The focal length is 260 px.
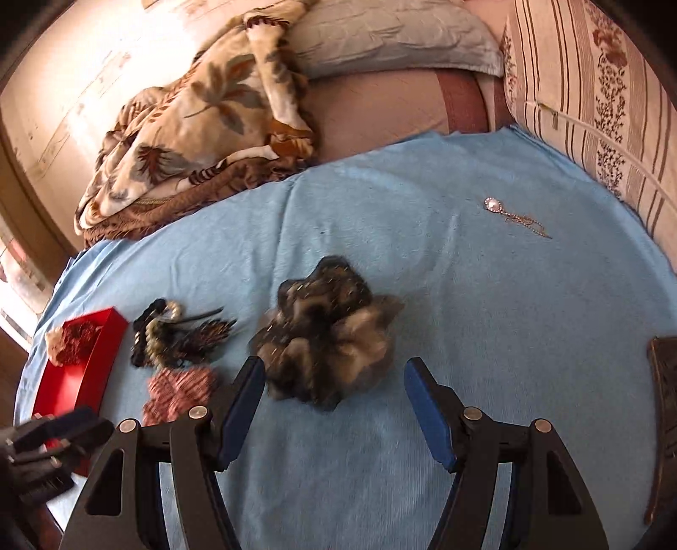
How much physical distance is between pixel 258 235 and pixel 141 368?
0.213 meters

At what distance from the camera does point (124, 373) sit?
0.221 meters

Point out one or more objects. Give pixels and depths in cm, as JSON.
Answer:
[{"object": "blue-sheeted bed", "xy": [486, 339], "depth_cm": 15.0}, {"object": "grey-black gauzy scrunchie", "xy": [326, 339], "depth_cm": 14.6}]

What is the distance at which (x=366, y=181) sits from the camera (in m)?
0.321

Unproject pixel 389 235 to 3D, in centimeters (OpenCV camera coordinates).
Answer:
(5.3, -5.3, 23.9)

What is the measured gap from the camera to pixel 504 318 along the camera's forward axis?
15.4 centimetres

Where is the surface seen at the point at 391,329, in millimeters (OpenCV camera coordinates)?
(41, 27, 179)

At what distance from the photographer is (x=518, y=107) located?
27.8cm

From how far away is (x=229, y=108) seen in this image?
0.324 meters

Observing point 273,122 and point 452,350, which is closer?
point 452,350

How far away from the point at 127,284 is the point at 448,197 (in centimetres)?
50.7

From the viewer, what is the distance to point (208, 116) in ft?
1.047

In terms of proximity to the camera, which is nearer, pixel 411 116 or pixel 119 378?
pixel 119 378

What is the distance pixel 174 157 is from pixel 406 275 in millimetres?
431

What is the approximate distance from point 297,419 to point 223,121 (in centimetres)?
44.2

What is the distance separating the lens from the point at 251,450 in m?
0.146

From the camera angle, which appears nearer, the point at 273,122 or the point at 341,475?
the point at 341,475

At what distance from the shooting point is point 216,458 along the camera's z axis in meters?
0.058
